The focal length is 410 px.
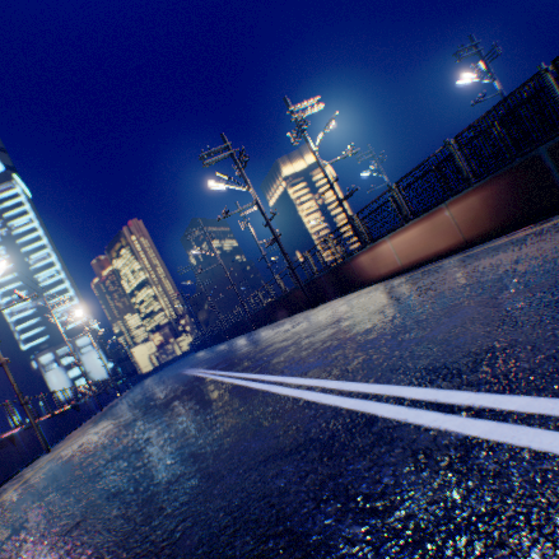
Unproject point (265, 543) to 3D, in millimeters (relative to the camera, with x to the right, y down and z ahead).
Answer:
(-72, 1295, 1883)

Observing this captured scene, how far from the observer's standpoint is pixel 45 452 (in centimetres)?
1550

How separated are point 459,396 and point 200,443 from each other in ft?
9.81

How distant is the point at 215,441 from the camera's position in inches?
167

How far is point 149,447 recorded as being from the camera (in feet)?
18.7

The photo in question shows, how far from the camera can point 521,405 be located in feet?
6.94

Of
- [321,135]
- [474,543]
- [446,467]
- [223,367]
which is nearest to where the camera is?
[474,543]

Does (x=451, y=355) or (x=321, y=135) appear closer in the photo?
(x=451, y=355)

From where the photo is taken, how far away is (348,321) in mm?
8749

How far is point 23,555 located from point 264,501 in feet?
9.54

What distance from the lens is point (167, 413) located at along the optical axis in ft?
28.2

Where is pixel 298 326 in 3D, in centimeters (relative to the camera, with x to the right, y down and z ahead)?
(59, 170, 1408)

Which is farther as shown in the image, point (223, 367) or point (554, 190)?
point (223, 367)

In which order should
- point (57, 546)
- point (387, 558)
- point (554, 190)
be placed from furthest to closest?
1. point (554, 190)
2. point (57, 546)
3. point (387, 558)

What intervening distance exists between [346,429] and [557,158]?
8206mm

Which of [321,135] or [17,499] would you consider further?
[321,135]

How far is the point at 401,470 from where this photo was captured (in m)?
2.00

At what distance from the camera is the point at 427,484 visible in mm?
1795

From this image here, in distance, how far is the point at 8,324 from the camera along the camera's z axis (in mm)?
72689

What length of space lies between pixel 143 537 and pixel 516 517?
2.33m

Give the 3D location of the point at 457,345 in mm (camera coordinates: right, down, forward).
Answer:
(1473, 581, 3563)

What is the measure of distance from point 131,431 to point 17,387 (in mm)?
9483

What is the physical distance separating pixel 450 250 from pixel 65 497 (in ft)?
35.6
